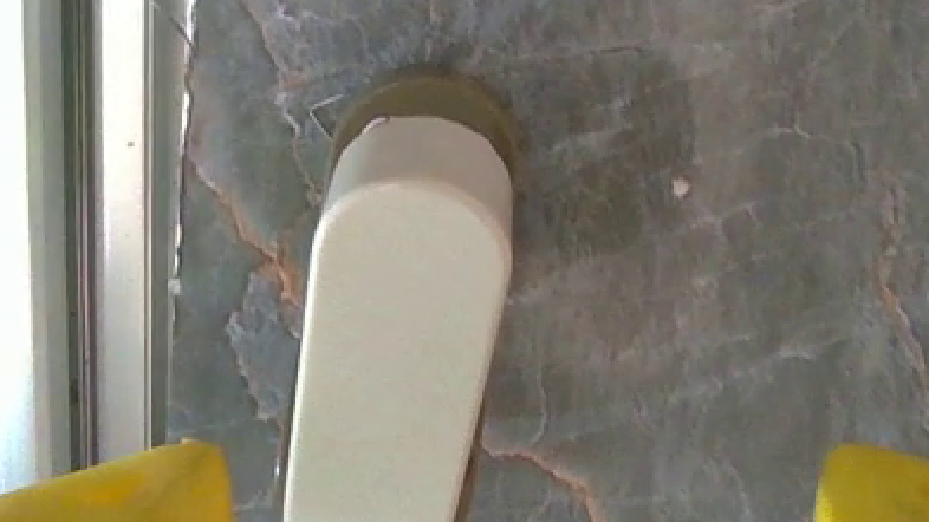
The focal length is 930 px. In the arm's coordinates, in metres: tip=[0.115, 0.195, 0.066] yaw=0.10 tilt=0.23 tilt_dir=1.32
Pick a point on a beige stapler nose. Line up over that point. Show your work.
Beige stapler nose: pixel (410, 261)
Going straight down, the gripper lands at: (497, 285)
Gap right in the image ≈ -0.012 m
Gap up in the image ≈ 0.020 m
Image right, in the arm's axes = (cos(yaw), sin(yaw)) = (cos(0.10), sin(0.10)) = (0.995, 0.100)
Image up, in the arm's axes = (-sin(yaw), cos(yaw)) = (-0.100, 0.995)
Move = gap right × image right + gap up × image up = -0.012 × (0.995, 0.100) + 0.020 × (-0.100, 0.995) = (-0.014, 0.019) m
Goal = tip + move = (0.115, 0.195) + (-0.014, 0.019) = (0.101, 0.214) m
Distance to move = √((-0.014)² + 0.019²) = 0.024 m
Lined up to begin with (within 0.02 m)? 0.024 ≥ 0.02, so no
